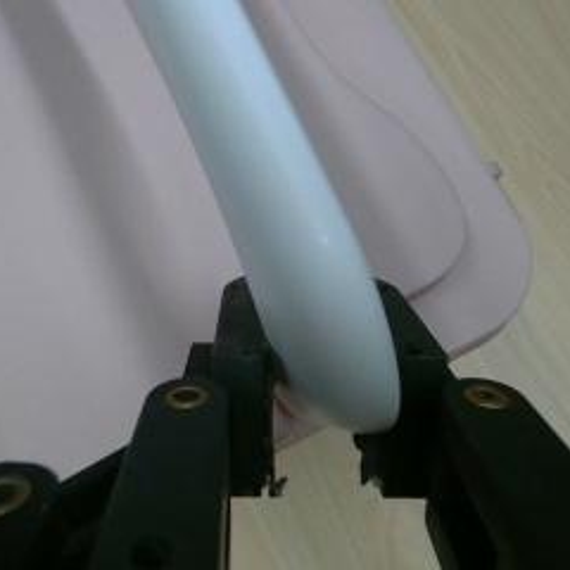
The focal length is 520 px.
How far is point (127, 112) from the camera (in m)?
0.123
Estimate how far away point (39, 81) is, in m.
0.123
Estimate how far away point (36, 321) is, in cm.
11.1
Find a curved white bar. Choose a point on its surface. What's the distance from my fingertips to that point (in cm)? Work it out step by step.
Where the fingertips would meet: at (301, 314), depth ≈ 11.2 cm
Curved white bar: at (283, 214), depth ≈ 6.7 cm
Forward = object depth - fingertip depth = 6.7 - 11.2 = -4.5 cm
Right of the fingertips ≈ -0.6 cm
Down from the fingertips ≈ -1.5 cm
Straight-line distance = √(forward² + right² + down²) = √((-4.5)² + (-0.6)² + (-1.5)²) = 4.8 cm
